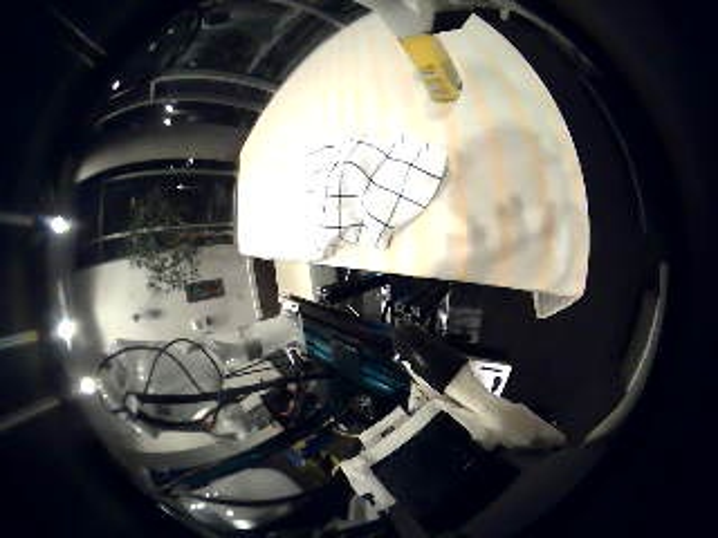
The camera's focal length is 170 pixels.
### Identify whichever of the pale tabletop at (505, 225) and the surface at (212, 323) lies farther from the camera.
The surface at (212, 323).

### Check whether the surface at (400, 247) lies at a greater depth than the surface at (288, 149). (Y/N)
N.

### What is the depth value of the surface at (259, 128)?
33.6 in.

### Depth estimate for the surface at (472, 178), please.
8.1 in.

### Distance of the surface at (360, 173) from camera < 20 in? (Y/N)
Y.

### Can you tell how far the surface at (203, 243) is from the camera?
94.4 in.

